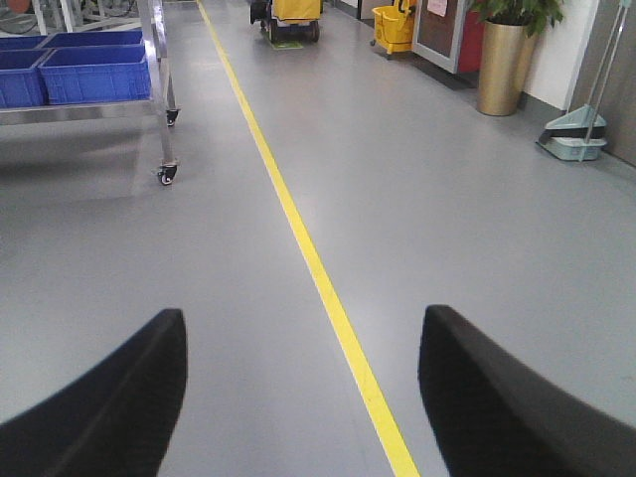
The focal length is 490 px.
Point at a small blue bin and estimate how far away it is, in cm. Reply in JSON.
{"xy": [106, 74], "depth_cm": 206.6}
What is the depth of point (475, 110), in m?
3.17
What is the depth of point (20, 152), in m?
2.59
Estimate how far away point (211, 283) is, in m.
1.69
